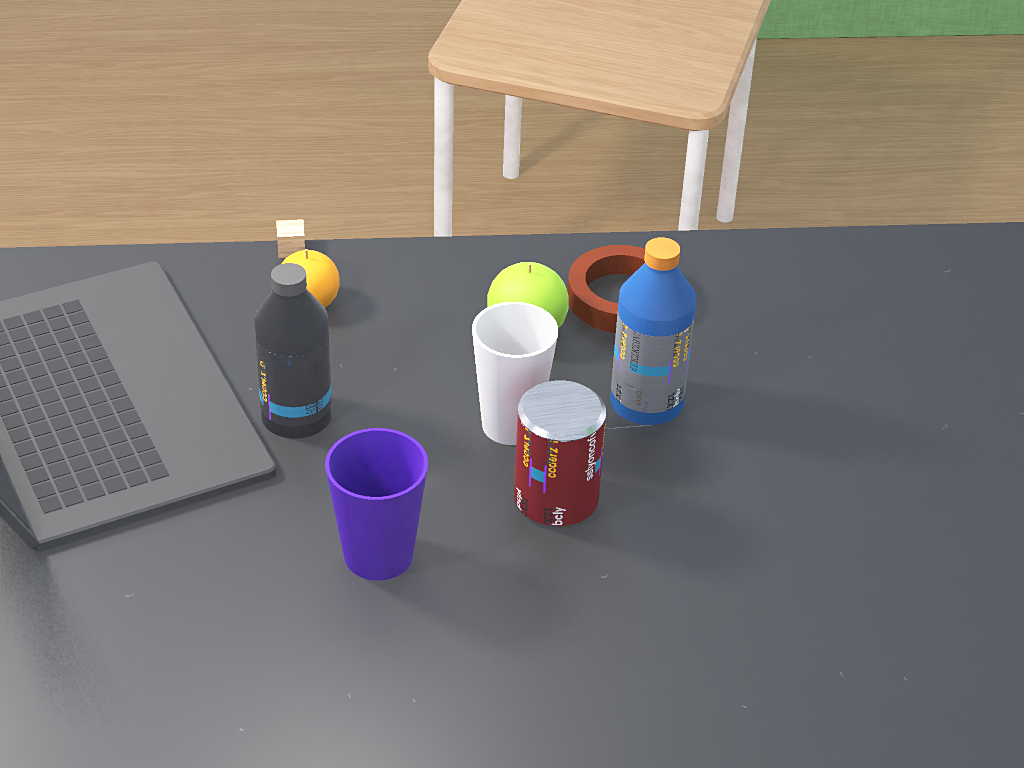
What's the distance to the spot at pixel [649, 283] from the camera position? around 1.69 m
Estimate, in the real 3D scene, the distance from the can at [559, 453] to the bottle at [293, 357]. around 0.25 m
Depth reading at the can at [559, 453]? around 1.61 m
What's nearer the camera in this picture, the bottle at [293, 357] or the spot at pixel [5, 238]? the bottle at [293, 357]
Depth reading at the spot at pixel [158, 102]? around 3.52 m
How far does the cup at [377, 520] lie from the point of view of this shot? around 1.56 m
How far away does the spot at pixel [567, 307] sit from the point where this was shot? around 1.84 m
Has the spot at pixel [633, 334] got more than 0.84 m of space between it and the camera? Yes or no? yes
